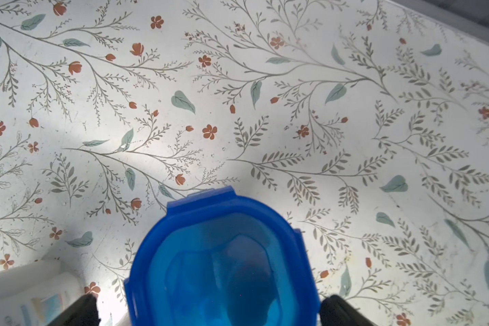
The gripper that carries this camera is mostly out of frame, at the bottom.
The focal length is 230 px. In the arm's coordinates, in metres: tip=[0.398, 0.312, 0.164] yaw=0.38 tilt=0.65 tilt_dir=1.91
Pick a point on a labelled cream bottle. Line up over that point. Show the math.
Labelled cream bottle: pixel (20, 317)
Where the gripper would land: (210, 256)
Gap right in the picture ≈ -0.131 m
Gap up in the picture ≈ -0.028 m
Picture right, in the arm's axes = (cos(yaw), sin(yaw)) = (cos(0.38), sin(0.38)) = (0.929, 0.371)
Picture up, in the arm's axes = (-sin(yaw), cos(yaw)) = (-0.371, 0.929)
Move = gap right × picture right + gap up × picture up = -0.131 × (0.929, 0.371) + (-0.028) × (-0.371, 0.929) = (-0.111, -0.075) m
Goal = tip + move = (0.398, 0.312) + (-0.111, -0.075) = (0.287, 0.237) m
Length of the move = √((-0.111)² + (-0.075)²) = 0.134 m
Lined up to begin with (within 0.02 m)? 0.134 ≥ 0.02, so no
